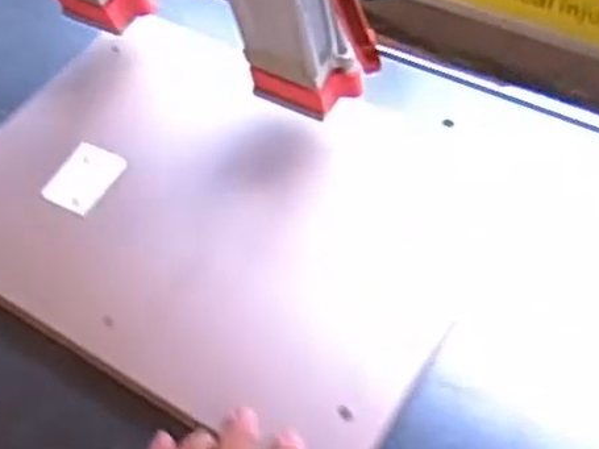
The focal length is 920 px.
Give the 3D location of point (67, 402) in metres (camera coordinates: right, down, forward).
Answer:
(-0.152, 0.117, 0.601)

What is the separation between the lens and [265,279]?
2.203 feet

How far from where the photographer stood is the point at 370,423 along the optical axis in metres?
0.59

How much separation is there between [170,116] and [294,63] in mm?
155

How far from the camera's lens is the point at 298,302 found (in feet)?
2.17

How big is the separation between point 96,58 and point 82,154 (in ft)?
0.38

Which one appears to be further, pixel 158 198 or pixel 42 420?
pixel 158 198

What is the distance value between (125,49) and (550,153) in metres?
0.36

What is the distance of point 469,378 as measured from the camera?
2.130 ft

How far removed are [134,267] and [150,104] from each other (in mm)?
152

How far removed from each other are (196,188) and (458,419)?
0.815 feet

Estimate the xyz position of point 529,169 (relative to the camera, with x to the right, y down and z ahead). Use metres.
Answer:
(0.177, -0.044, 0.755)

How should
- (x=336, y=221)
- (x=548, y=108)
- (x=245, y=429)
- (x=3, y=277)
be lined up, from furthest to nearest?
(x=548, y=108)
(x=336, y=221)
(x=3, y=277)
(x=245, y=429)

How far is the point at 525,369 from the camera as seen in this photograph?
64.4cm

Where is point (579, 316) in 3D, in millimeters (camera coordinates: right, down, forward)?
(185, 60, 665)

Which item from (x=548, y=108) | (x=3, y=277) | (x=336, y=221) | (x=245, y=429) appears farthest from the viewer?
(x=548, y=108)

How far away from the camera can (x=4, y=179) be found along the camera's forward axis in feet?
2.29

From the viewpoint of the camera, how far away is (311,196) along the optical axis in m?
0.72

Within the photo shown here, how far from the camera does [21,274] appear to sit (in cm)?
64.5

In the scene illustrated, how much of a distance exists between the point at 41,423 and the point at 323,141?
12.19 inches

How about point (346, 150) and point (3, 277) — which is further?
point (346, 150)

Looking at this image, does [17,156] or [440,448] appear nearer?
[440,448]

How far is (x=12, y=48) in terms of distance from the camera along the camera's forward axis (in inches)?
32.74
